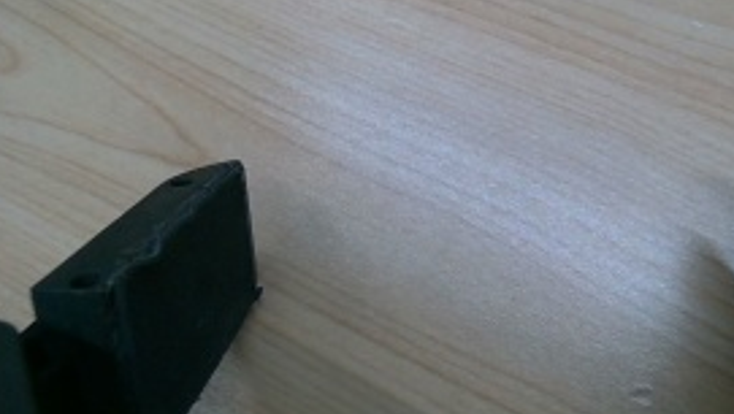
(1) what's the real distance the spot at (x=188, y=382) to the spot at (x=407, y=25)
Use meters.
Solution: ~0.081 meters
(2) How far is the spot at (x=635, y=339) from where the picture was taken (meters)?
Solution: Depth: 0.092 meters.
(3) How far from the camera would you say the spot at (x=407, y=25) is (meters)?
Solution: The spot at (x=407, y=25) sits about 0.122 meters away.
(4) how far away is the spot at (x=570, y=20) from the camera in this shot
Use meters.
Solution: I'd say 0.118 meters.
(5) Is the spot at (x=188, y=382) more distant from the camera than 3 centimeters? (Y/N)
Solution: Y
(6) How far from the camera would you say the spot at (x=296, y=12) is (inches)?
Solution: Its depth is about 5.0 inches.
